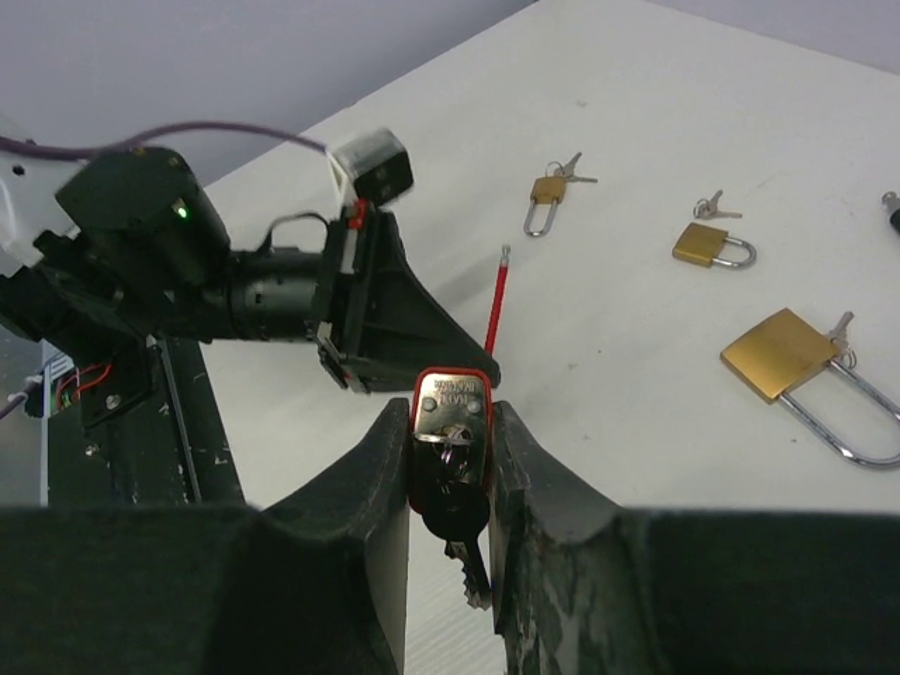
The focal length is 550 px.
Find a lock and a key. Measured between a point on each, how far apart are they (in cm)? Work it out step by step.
Lock: at (701, 242), depth ≈ 44.2 cm
Key: at (708, 207), depth ≈ 47.4 cm
Offset across the image ≈ 4.2 cm
Depth offset = 47.4 - 44.2 = 3.2 cm
Straight-line distance = √(offset across the image² + depth offset²) = √(4.2² + 3.2²) = 5.3 cm
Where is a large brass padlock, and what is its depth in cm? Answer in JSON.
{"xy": [782, 352], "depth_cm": 36.0}
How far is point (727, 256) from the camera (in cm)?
43.8
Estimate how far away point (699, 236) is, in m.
0.445
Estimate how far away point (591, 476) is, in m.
0.362
